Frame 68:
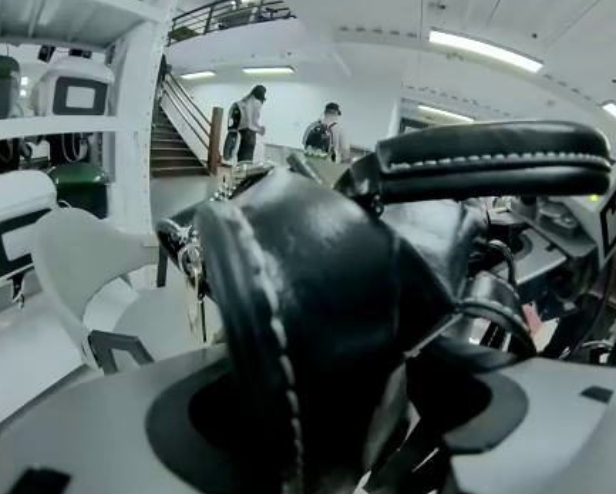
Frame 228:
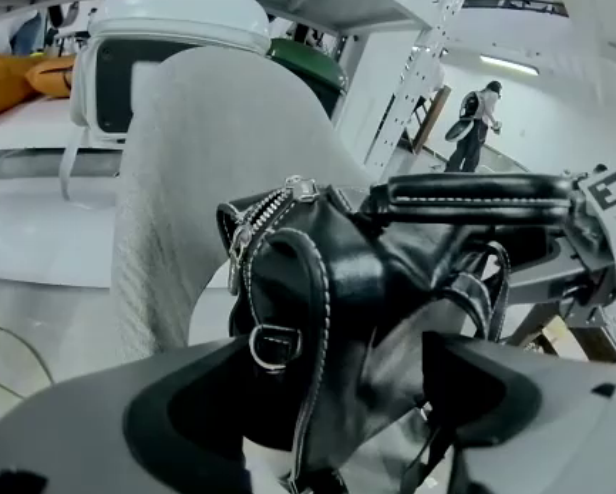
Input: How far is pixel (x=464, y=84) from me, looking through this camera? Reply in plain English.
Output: Roughly 2.98 metres from the viewpoint.
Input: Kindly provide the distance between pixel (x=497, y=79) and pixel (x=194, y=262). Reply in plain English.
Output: About 5.38 metres apart.
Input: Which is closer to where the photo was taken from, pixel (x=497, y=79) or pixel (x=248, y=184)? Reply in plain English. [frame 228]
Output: Pixel (x=248, y=184) is nearer.
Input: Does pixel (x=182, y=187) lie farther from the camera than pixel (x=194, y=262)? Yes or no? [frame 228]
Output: no
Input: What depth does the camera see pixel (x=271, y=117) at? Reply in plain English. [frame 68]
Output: I'd estimate 4.42 metres.
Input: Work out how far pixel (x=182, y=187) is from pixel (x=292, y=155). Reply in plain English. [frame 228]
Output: approx 0.17 metres
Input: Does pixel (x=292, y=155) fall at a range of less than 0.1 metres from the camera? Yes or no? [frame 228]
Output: no
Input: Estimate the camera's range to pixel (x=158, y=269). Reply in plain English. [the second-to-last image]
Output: About 0.78 metres from the camera.
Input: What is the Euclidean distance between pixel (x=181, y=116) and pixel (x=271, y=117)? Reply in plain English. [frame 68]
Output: Approximately 2.07 metres.
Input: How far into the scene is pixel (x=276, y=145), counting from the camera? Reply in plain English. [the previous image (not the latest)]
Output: Close to 4.50 metres.
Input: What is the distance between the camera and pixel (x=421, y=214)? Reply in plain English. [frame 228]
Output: Depth: 0.07 metres.
